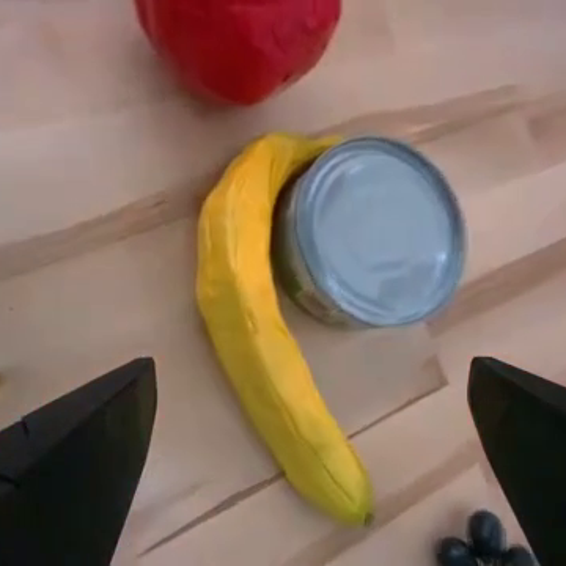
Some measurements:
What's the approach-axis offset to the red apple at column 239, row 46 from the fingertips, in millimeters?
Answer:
101 mm forward.
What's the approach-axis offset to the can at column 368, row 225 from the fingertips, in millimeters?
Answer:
123 mm forward.
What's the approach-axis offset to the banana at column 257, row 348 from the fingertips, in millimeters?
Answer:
75 mm forward.
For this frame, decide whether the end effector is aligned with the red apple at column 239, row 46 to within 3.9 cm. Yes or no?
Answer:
no
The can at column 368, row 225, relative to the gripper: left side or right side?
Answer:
Right.
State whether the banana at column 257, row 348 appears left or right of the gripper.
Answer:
The answer is left.
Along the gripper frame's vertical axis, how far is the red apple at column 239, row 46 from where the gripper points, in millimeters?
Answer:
You'd move 74 mm up.
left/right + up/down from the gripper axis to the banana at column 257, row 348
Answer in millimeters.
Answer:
Move 15 mm left and 32 mm down.
